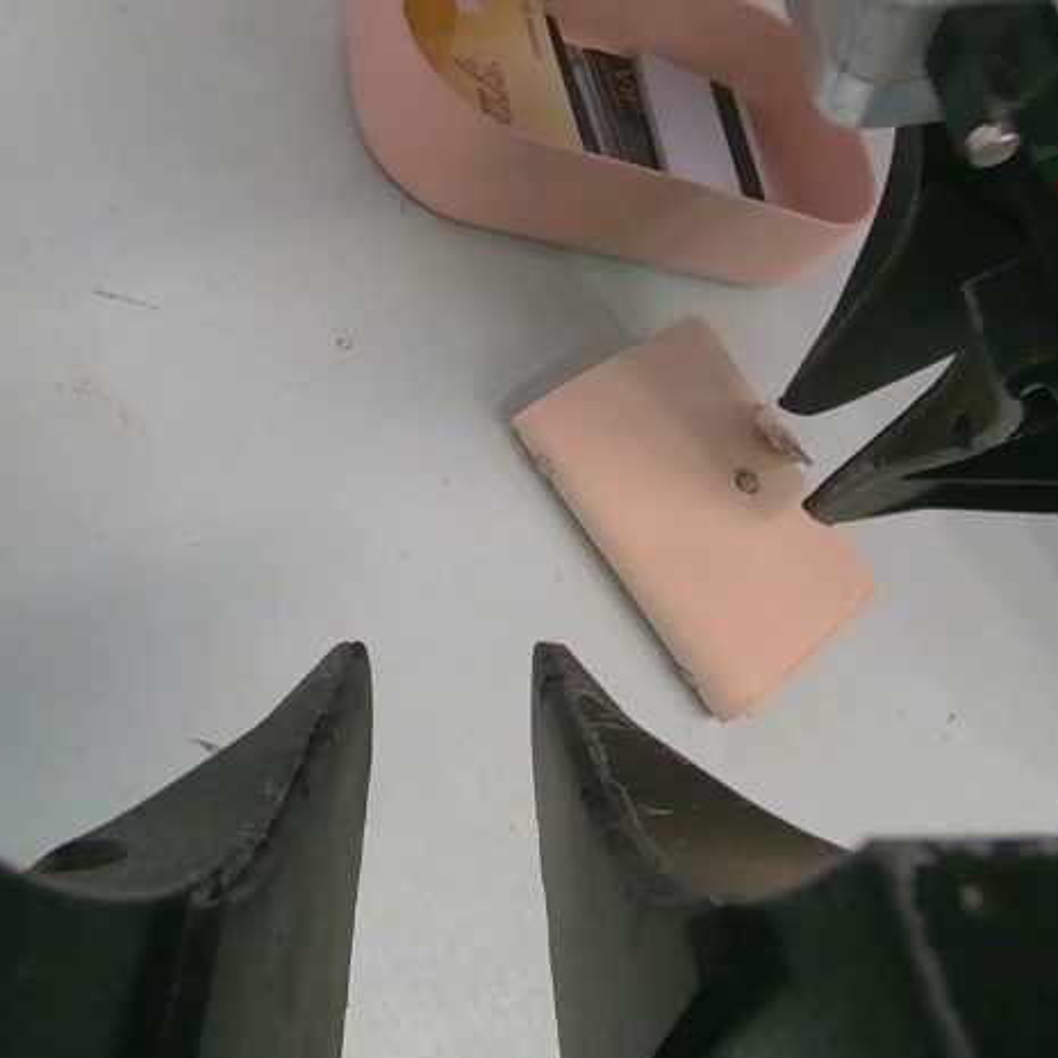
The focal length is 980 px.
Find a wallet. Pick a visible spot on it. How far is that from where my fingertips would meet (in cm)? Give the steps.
Where the fingertips would meet: at (449, 666), depth ≈ 14.9 cm
Wallet: at (658, 444), depth ≈ 28.0 cm
Forward = object depth - fingertip depth = 28.0 - 14.9 = 13.1 cm
Right of the fingertips ≈ 5.8 cm
Down from the fingertips ≈ -4.8 cm
Distance = √(forward² + right² + down²) = √(13.1² + 5.8² + (-4.8)²) = 15.1 cm
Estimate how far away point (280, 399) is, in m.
0.252
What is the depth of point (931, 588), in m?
0.348
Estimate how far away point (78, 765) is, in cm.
19.8
